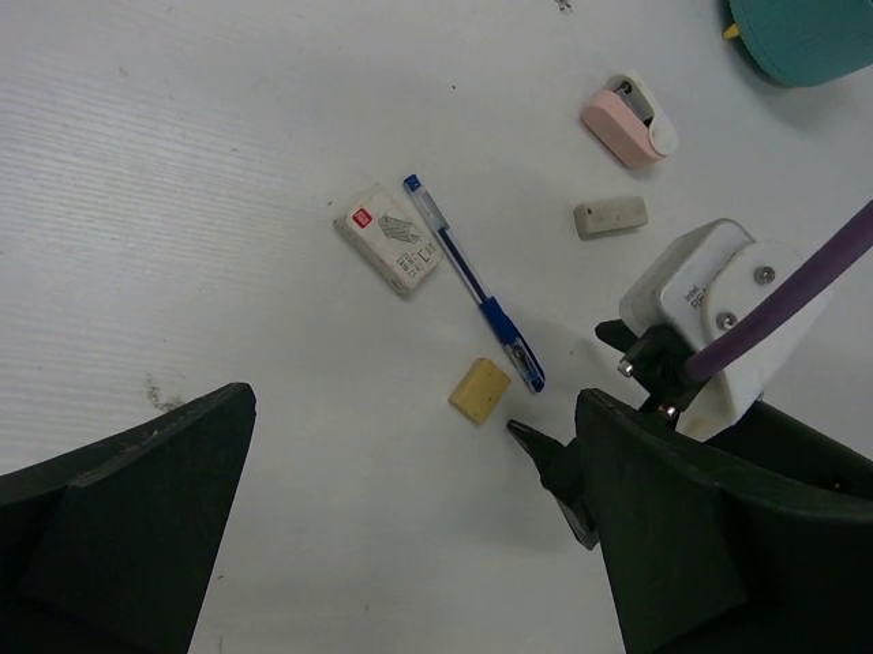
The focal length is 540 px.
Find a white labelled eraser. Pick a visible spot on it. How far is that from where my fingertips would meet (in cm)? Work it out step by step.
Where the fingertips would meet: pixel (411, 396), depth ≈ 14.9 cm
White labelled eraser: pixel (392, 239), depth ≈ 28.4 cm
Forward = object depth - fingertip depth = 28.4 - 14.9 = 13.5 cm
Right of the fingertips ≈ -1.5 cm
Down from the fingertips ≈ -6.8 cm
Total distance = √(forward² + right² + down²) = √(13.5² + (-1.5)² + (-6.8)²) = 15.2 cm
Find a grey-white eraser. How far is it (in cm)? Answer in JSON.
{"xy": [617, 214], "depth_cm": 35.5}
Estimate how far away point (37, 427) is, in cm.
22.7
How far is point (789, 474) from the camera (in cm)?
19.1
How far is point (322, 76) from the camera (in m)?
0.289
